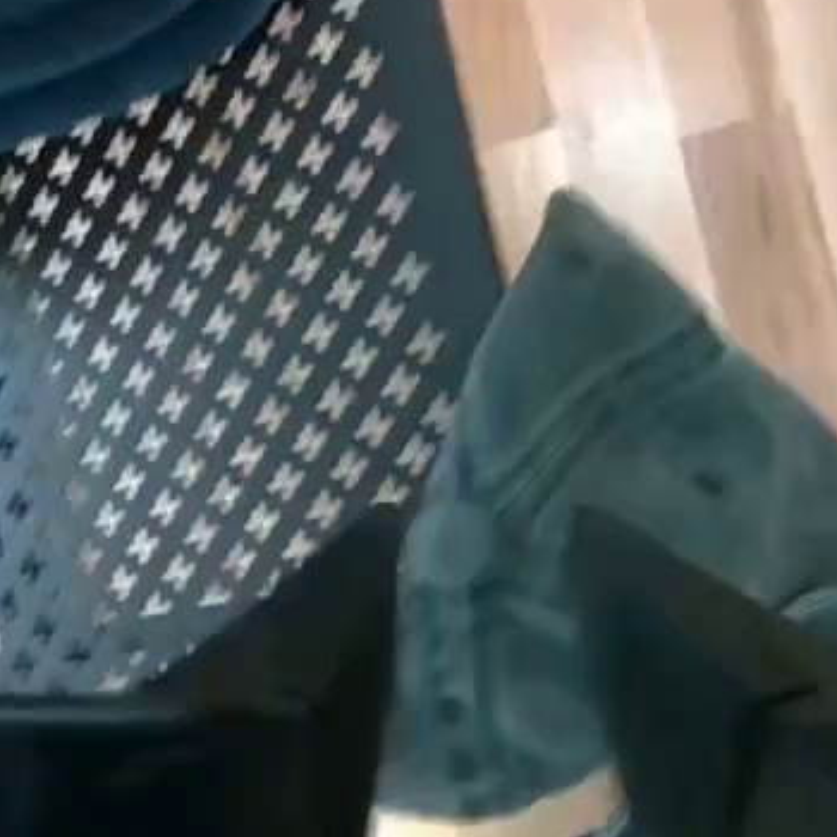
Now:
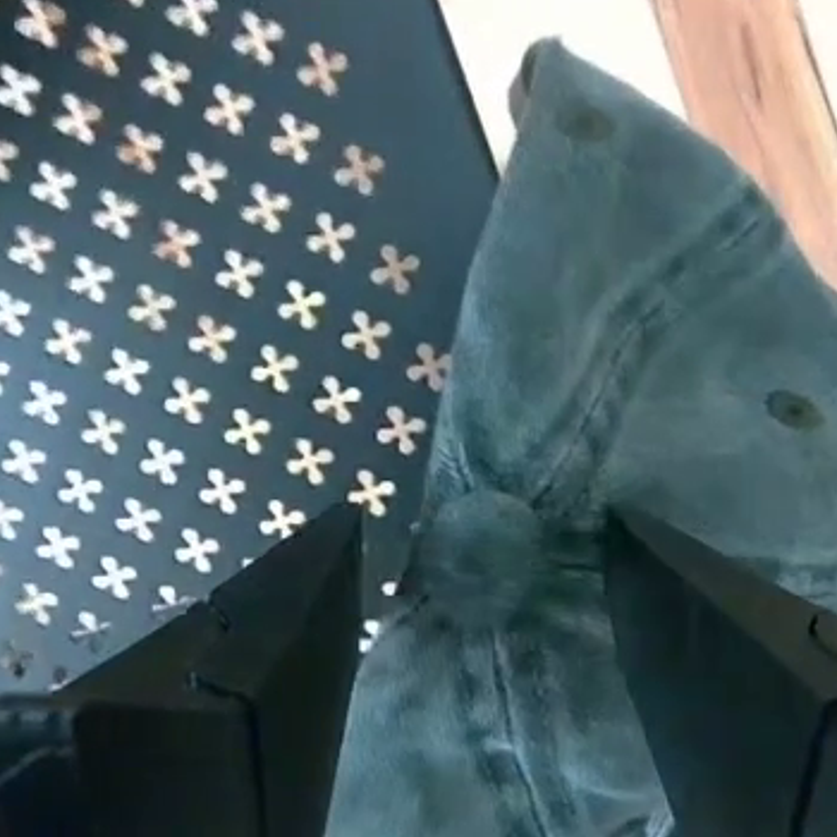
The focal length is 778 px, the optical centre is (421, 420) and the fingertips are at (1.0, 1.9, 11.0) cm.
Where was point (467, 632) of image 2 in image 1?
[441, 598]
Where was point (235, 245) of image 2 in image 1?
[319, 314]
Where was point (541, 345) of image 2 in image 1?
[516, 404]
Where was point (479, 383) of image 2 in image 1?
[468, 424]
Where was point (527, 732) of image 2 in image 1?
[475, 681]
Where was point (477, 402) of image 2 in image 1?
[467, 444]
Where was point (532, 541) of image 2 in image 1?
[490, 542]
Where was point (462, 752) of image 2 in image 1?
[424, 685]
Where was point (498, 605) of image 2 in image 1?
[462, 581]
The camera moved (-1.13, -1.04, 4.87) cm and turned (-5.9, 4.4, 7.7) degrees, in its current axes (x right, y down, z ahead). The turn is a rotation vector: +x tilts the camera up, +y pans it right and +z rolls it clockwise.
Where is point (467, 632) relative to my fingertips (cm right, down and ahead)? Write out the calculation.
Same point in image 1: (441, 598)
Lens distortion: small
Without the rotation = (441, 598) rotated by (5.9, -4.4, -7.7) degrees = (399, 515)
Shift in y = 515 − 632 = -117 px
Pixels from centre = 515 − 420 = 95 px
Depth = (focal length × move down − pixels from centre × move ahead) / shift = (778 × (-1.04) − 95 × 4.87) / (-117) = (-809.12 − 462.65) / (-117) = -1271.77 / (-117) = 10.9 cm
Right of the camera = (x − centre x) × depth / focal length = (467 − 421) × 10.9 / 778 = 0.6 cm
Down from the camera = (y − centre y) × depth / focal length = (632 − 420) × 10.9 / 778 = 3.0 cm
From the fingertips = (right, down, depth) − fingertips = (0.6, 3.0, 10.9) − (1.0, 1.9, 11.0) = (-0.4, 1.1, -0.1) cm
Is that point where the fingertips would close? yes
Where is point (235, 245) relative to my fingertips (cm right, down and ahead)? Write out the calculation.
Same point in image 1: (319, 314)
Lens distortion: small
Without the rotation = (319, 314) rotated by (5.9, -4.4, -7.7) degrees = (236, 248)
Shift in y = 248 − 245 = 3 px, too small to triangulate
Depth by eye ≈ 12.3 cm
Right of the camera = (x − centre x) × depth / focal length = (235 − 421) × 12.3 / 778 = -2.9 cm
Down from the camera = (y − centre y) × depth / focal length = (245 − 420) × 12.3 / 778 = -2.8 cm
From the fingertips = (right, down, depth) − fingertips = (-2.9, -2.8, 12.3) − (1.0, 1.9, 11.0) = (-3.9, -4.7, 1.3) cm
Is that point where the fingertips would close? no
